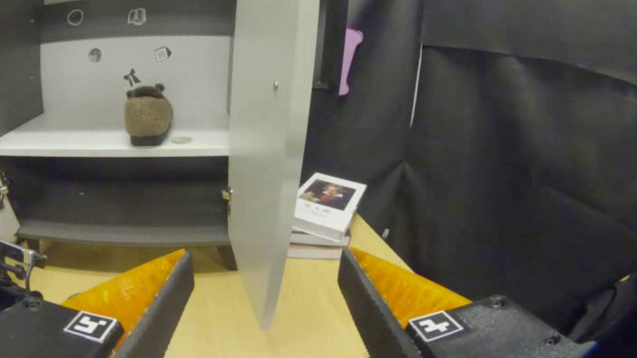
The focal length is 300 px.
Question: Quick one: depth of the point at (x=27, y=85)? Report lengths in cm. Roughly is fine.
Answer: 35 centimeters

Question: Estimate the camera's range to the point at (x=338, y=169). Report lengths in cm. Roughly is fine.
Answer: 120 centimeters

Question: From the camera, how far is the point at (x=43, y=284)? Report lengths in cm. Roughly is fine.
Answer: 35 centimeters

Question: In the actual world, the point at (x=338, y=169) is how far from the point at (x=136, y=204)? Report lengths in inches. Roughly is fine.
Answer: 33 inches

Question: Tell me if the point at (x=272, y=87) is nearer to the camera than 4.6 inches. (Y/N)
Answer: N

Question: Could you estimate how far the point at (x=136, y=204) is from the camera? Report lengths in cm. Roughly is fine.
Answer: 53 centimeters

